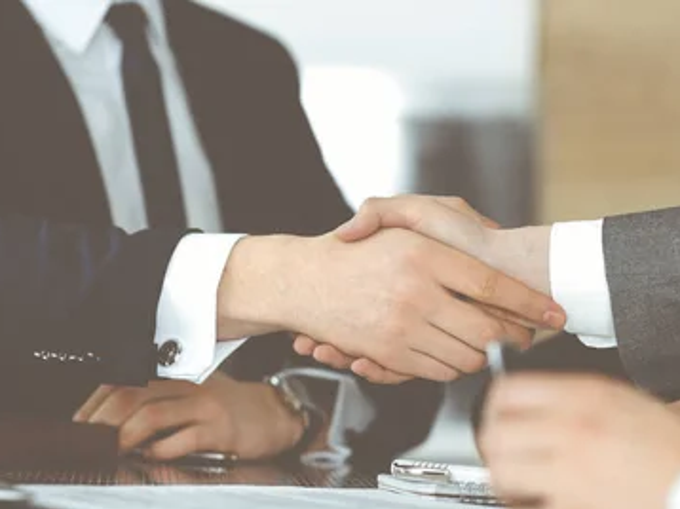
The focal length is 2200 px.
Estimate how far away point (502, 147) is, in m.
2.426
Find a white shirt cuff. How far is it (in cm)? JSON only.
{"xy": [192, 308], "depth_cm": 164.2}
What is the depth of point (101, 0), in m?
2.077
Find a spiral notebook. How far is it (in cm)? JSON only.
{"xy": [439, 483], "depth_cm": 139.5}
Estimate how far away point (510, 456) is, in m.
1.105
